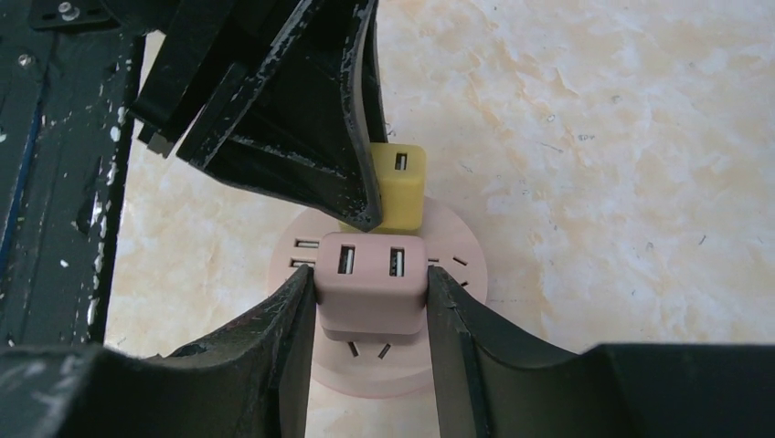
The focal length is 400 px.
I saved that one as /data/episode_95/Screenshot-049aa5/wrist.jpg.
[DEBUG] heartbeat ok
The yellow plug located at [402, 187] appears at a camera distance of 170 millimeters.
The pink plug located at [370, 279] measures 38 millimeters across.
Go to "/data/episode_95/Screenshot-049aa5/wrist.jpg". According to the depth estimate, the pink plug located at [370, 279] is 135 millimeters from the camera.
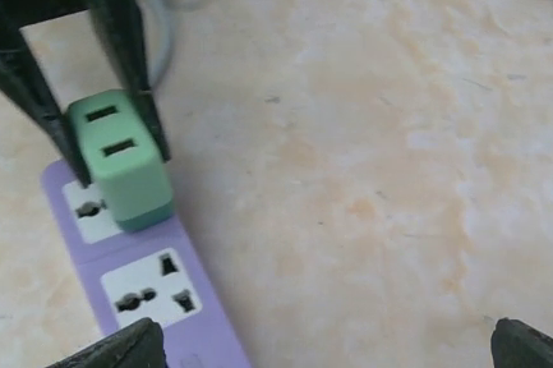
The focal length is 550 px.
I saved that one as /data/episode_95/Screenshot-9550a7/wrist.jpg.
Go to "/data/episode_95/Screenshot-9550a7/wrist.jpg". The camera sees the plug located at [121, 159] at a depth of 207 millimeters.
